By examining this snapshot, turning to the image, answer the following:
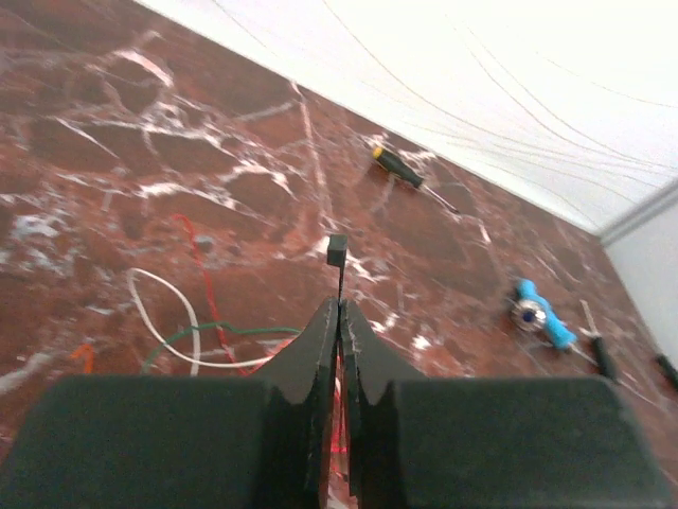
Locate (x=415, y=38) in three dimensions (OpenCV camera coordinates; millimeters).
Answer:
(105, -302, 572)

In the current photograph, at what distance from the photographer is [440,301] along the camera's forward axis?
467mm

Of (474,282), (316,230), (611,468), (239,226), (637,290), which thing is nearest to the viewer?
(611,468)

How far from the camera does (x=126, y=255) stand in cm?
31.0

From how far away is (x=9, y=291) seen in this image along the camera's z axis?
257mm

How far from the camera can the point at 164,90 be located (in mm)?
439

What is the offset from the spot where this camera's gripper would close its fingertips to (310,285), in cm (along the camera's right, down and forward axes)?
(-2.1, 1.0, 23.5)

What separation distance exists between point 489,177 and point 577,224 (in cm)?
24.2

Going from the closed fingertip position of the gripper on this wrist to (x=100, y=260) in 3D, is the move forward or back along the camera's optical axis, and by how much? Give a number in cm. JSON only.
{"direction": "forward", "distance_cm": 14.8}

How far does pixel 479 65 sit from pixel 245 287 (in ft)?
1.59

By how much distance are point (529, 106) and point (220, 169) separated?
50.0 centimetres

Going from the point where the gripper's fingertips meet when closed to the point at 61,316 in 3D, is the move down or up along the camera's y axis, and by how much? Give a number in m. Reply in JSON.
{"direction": "down", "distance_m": 0.021}

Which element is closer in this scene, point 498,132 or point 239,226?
point 239,226

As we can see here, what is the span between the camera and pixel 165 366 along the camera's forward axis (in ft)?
0.91

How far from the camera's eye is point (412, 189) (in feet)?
1.91

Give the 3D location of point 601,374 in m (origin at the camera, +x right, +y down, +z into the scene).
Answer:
(0.347, 0.158, 0.545)

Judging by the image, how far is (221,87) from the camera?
494 mm

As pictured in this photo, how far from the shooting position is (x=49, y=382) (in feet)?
0.79

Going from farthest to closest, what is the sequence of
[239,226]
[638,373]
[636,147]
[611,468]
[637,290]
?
[637,290]
[636,147]
[638,373]
[239,226]
[611,468]

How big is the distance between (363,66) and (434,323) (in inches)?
15.23

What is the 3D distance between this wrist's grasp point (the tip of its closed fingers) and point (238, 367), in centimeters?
18.0

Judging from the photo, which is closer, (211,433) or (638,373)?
(211,433)

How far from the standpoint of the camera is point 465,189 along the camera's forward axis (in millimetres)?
667

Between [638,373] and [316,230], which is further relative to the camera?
[638,373]

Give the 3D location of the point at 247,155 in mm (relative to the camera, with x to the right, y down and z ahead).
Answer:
(-100, -108, 446)

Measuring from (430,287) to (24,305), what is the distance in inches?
14.57

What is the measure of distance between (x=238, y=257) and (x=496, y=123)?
1.665 ft
